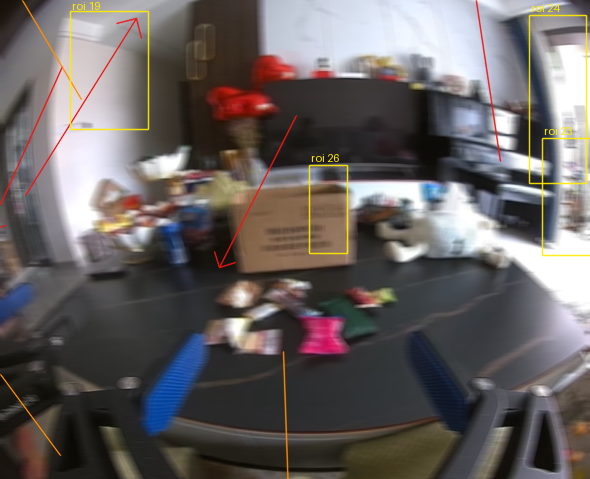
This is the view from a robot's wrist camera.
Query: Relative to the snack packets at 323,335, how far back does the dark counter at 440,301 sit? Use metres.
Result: 0.066 meters
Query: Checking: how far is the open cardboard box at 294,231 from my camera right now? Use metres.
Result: 0.468 meters
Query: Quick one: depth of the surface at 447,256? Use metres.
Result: 0.487 meters
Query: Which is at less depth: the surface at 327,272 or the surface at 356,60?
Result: the surface at 327,272
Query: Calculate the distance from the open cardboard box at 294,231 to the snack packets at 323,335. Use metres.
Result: 0.224 meters
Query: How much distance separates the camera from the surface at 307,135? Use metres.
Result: 1.724 meters
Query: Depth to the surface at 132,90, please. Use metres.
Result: 2.095 meters
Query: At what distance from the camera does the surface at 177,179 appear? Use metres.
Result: 1.704 meters
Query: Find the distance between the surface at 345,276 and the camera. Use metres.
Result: 0.470 meters
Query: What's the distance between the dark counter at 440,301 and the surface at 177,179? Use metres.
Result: 1.873 meters
